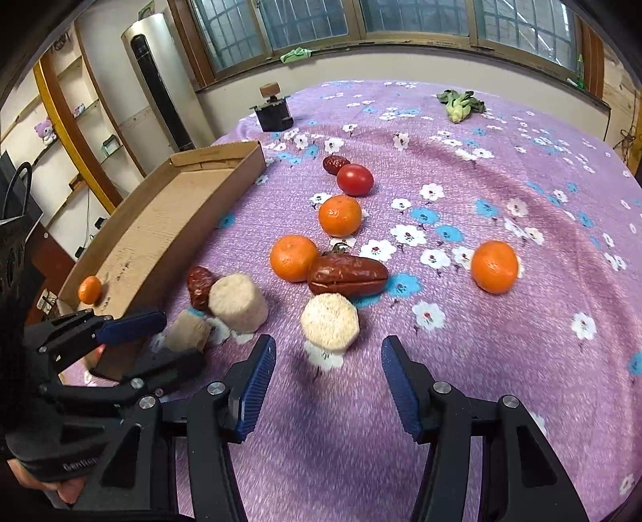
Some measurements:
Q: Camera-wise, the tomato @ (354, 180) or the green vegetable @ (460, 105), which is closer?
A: The tomato.
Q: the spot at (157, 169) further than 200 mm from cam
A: Yep.
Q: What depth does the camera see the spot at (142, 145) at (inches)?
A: About 53.3 in.
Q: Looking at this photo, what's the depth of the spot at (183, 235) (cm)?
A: About 19.0 cm.
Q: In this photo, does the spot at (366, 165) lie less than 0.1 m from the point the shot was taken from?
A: Nope.
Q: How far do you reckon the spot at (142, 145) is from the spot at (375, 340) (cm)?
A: About 222.2 cm.
